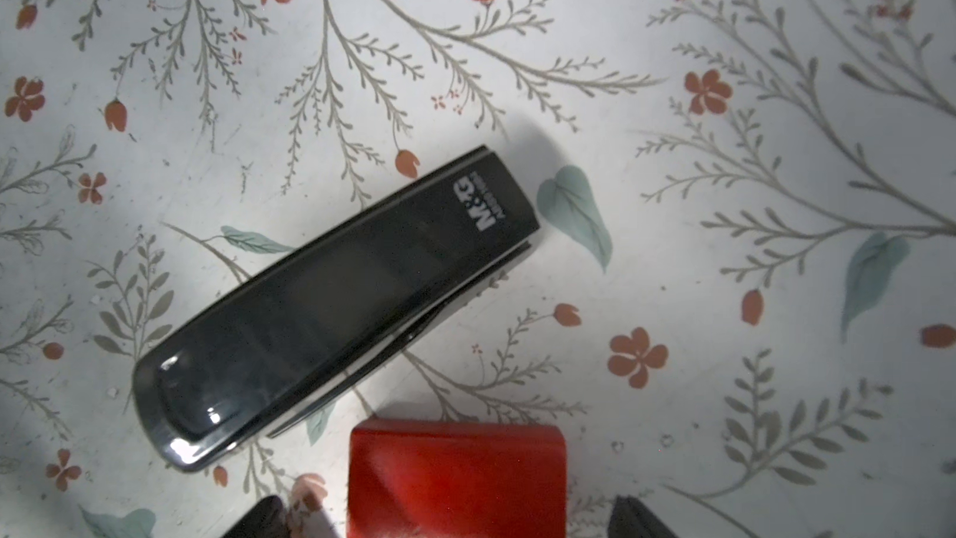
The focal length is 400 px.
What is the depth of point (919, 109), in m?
0.118
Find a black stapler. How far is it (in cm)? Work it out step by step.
Pixel: (331, 315)
Edges: (147, 435), (523, 192)
Size in pixels = √((523 − 147)² + (435 − 192)²) = 448 px
Actual size ≈ 9.9 cm
Distance from the camera = focal length × actual size / size in pixels = 400 × 9.9 / 448 = 8.8 cm
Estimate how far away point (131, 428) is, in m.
0.136
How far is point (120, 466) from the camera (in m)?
0.135
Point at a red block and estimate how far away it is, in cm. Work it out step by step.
Pixel: (456, 489)
Edges: (348, 482), (567, 491)
Size in pixels = √((567 − 348)² + (491 − 482)²) = 219 px
Actual size ≈ 5.9 cm
Distance from the camera = focal length × actual size / size in pixels = 400 × 5.9 / 219 = 10.8 cm
